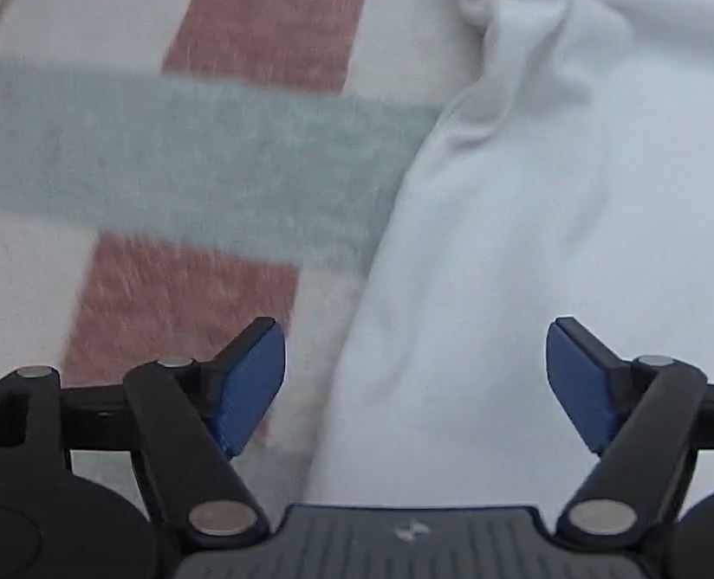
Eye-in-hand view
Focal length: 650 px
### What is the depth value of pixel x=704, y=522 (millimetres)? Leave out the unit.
61

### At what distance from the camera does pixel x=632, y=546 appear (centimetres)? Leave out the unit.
6.2

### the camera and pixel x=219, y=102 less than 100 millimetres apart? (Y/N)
N.

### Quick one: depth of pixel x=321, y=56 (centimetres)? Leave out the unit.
22.5

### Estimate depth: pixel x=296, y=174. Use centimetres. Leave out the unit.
21.1

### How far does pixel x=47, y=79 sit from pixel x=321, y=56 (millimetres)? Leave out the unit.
111

